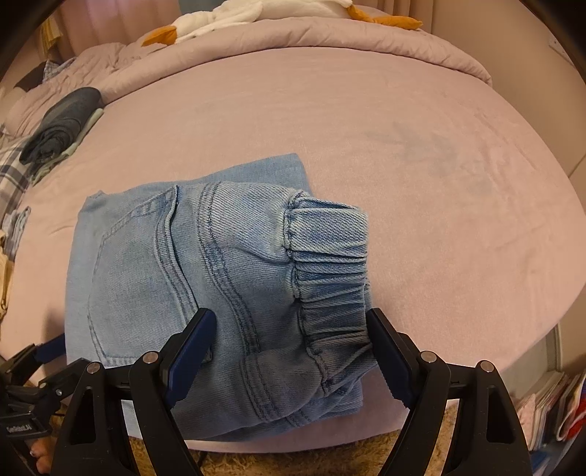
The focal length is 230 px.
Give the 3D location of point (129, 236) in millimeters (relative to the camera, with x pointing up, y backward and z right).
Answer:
(10, -125, -109)

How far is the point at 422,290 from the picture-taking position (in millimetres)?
136

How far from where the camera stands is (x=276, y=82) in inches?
11.13

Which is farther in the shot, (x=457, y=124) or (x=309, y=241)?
(x=457, y=124)

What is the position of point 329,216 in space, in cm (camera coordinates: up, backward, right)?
(1.5, -9.7, 1.6)

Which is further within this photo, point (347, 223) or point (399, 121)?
point (399, 121)

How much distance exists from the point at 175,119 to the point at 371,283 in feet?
1.073

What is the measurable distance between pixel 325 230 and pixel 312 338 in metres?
0.051

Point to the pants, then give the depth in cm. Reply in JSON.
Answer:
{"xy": [219, 293], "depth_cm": 10.5}

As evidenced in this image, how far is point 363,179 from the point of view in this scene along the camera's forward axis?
0.180 metres

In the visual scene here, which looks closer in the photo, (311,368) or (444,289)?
(311,368)

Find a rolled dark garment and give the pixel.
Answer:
(62, 124)

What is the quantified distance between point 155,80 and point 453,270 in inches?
27.71

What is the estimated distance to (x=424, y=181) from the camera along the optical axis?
0.583 ft

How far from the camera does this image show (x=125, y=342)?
10.9 cm

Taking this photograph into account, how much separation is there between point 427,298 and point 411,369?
0.089 meters

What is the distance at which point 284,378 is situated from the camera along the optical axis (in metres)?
0.090

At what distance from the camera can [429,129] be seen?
0.216 m

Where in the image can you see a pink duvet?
(293, 40)

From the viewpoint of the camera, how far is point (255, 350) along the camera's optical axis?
0.336ft
